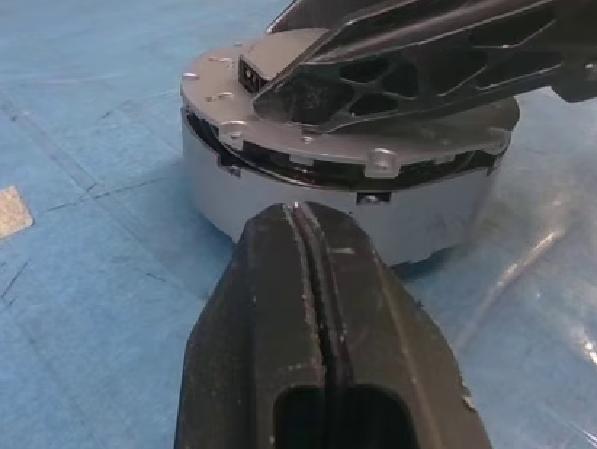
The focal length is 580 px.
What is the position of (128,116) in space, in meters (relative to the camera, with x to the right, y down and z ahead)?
(-0.067, -0.043, 0.221)

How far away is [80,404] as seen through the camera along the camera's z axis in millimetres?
122

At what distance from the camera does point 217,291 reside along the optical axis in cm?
7.7

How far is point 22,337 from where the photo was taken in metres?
0.13

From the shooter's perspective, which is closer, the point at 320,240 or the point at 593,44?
the point at 320,240

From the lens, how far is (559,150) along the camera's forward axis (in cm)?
22.0

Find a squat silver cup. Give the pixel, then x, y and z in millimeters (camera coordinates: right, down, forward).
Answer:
[349, 192], at (11, -7, 131)

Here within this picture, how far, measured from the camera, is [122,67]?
0.837ft

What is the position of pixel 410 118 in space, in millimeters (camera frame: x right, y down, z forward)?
(25, -24, 134)

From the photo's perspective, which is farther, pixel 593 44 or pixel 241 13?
pixel 241 13

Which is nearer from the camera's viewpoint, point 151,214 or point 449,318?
point 449,318

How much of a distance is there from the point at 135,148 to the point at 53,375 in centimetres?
9.8

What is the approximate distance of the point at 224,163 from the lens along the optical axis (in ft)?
0.46

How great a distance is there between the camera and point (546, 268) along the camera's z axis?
173 millimetres

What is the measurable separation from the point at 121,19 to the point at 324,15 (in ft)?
0.57

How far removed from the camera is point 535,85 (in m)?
0.13

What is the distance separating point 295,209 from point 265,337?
0.04m

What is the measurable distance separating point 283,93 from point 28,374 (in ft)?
0.29
